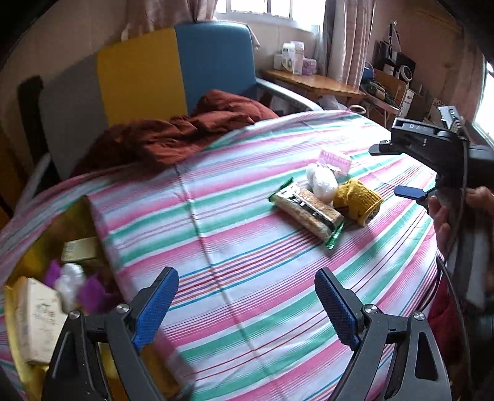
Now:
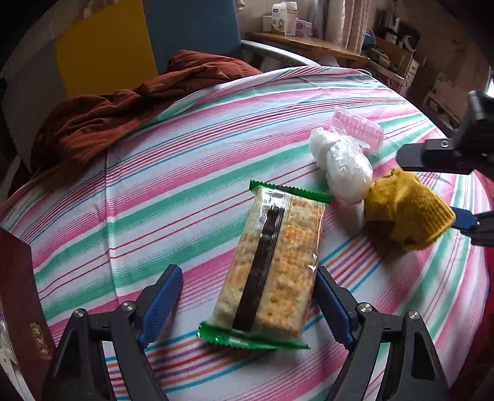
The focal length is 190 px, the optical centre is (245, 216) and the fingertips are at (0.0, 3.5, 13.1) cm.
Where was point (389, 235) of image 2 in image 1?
[348, 215]
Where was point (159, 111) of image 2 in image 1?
[212, 141]
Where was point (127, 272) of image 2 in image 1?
[207, 226]
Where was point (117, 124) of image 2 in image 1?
[182, 145]
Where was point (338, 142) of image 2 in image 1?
[319, 169]
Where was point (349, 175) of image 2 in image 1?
[324, 187]
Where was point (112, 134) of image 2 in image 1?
[184, 151]
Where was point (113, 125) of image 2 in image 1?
[180, 145]
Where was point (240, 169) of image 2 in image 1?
[267, 181]
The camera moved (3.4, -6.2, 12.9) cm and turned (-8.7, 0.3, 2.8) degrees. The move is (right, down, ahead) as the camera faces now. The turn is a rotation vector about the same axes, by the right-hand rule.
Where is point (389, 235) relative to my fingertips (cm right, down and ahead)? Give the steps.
Same point in image 1: (348, 215)
Lens distortion: too large to triangulate
Depth by eye ≈ 11.8 cm
Right of the camera ≈ 11.4 cm
Down from the camera ≈ 1.5 cm
Offset = (right, down, depth) - fingertips = (11.4, 1.5, 11.8) - (0.0, 3.5, 13.1) = (11.4, -2.0, -1.3) cm
Between the fingers? no
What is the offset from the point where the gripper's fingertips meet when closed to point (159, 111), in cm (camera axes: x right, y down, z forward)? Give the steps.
Same point in image 1: (212, 141)
Lens distortion: too large to triangulate
Depth by eye ≈ 19.8 cm
Right of the camera ≈ -11.1 cm
Down from the camera ≈ -13.5 cm
Offset = (right, down, depth) - fingertips = (-11.1, -13.5, 19.8) - (0.0, 3.5, 13.1) = (-11.1, -17.0, 6.7) cm
Between the fingers? no
